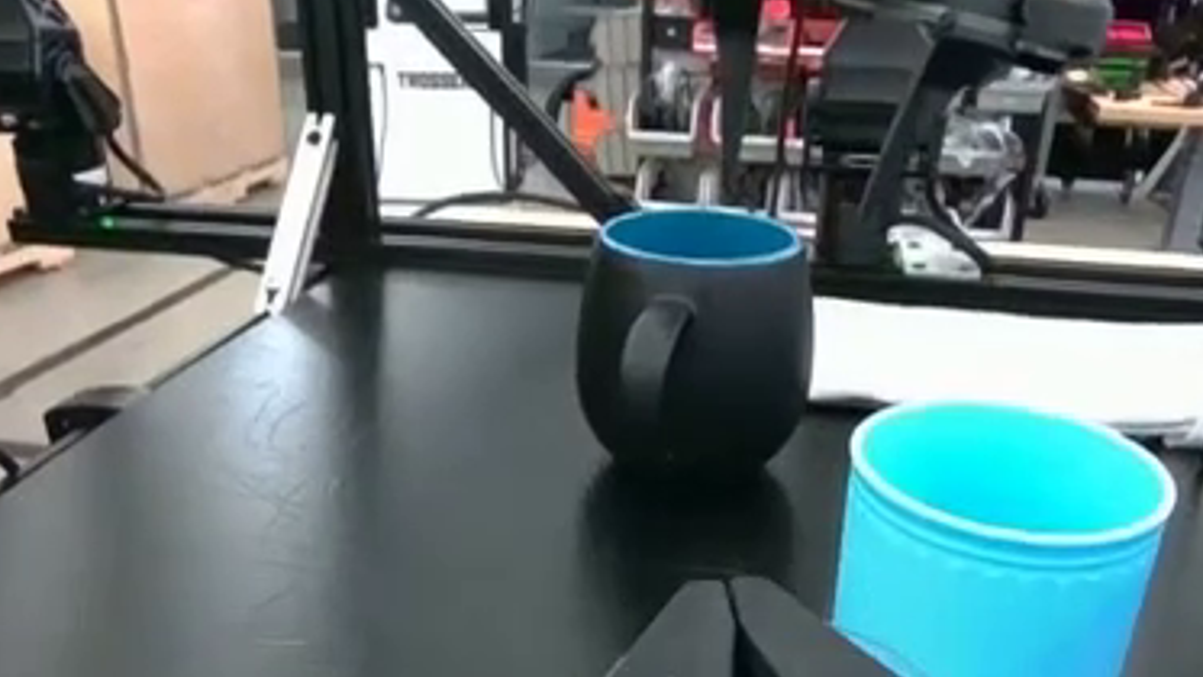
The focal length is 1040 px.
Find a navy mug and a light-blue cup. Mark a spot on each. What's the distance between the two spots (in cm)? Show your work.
Navy mug: pixel (691, 356), depth: about 41.5 cm
Light-blue cup: pixel (1007, 501), depth: about 32.9 cm
Gap across the image: about 10.8 cm
Depth gap = 41.5 - 32.9 = 8.6 cm
Distance = sqrt(gap across the image^2 + depth gap^2) = sqrt(10.8^2 + 8.6^2) = 13.8 cm
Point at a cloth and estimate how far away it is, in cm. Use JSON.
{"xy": [1127, 375], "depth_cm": 57.0}
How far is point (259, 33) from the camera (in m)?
3.88
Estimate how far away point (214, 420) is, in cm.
52.6
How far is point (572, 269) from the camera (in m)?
0.74
